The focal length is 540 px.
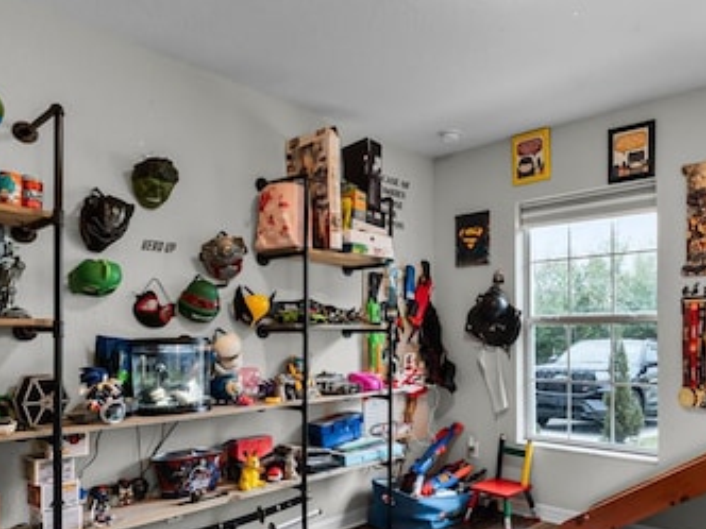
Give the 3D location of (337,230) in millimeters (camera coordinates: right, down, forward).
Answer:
(-51, -163, 2988)

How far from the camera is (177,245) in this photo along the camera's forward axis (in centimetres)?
292

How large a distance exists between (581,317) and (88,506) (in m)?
2.82

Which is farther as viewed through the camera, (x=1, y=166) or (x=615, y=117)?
(x=615, y=117)

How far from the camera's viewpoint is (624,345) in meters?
3.09

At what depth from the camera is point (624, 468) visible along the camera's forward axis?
2886 mm

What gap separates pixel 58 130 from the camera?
85.5 inches

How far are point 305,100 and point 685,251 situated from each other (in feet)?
7.72

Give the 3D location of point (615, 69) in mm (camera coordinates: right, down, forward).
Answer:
(1364, -996, 2693)

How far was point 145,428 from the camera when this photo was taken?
2666 millimetres

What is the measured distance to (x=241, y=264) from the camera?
10.1 feet

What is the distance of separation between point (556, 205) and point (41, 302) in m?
2.86

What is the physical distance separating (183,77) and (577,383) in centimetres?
287

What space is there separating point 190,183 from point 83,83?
58 centimetres

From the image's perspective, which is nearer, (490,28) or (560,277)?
(490,28)

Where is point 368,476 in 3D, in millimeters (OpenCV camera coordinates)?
(127, 1453, 3536)

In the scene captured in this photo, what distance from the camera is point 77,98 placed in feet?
8.86

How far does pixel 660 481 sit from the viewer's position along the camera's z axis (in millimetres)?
2385

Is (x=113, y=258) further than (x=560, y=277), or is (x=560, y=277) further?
(x=560, y=277)

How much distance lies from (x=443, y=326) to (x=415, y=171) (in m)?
1.18

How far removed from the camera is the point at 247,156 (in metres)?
3.22
